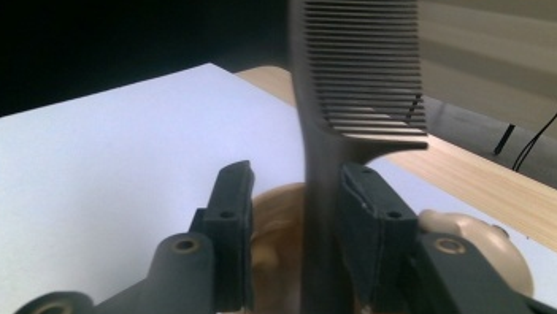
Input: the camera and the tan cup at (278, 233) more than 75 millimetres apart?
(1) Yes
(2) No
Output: 1
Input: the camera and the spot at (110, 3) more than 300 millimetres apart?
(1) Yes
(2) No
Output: 1
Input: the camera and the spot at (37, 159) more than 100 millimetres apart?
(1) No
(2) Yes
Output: 2
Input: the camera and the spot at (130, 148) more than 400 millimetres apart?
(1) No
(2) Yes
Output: 1
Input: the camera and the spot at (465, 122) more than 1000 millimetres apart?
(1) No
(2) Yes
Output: 2
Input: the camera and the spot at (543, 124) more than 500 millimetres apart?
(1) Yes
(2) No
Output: 1
